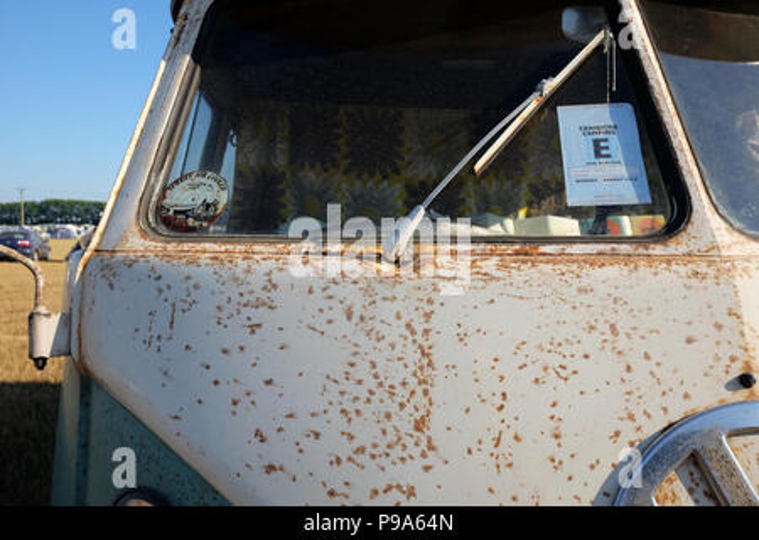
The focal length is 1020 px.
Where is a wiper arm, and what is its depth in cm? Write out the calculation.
Pixel: (493, 151)
Opposite edges: (383, 252), (608, 27)
Size in the image = sqrt((608 - 383)^2 + (252 - 27)^2) = 318 px
Real size: about 38.5 cm
Distance from the camera = focal length * real size / size in the image = 1020 * 38.5 / 318 = 123.5 cm
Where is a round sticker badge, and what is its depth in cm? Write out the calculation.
Pixel: (193, 201)
Opposite edges: (161, 221), (225, 183)
Size in the image = sqrt((225 - 161)^2 + (221 - 183)^2) = 74 px
Real size: about 9.8 cm
Distance from the camera = focal length * real size / size in the image = 1020 * 9.8 / 74 = 135.1 cm
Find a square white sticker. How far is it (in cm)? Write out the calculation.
Pixel: (602, 156)
Opposite edges: (586, 105), (618, 203)
Size in the image = sqrt((618 - 586)^2 + (203 - 105)^2) = 103 px
Real size: about 13.4 cm
Distance from the camera = focal length * real size / size in the image = 1020 * 13.4 / 103 = 132.7 cm
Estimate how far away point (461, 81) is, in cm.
150.9
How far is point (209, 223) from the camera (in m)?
1.336
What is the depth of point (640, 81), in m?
1.348
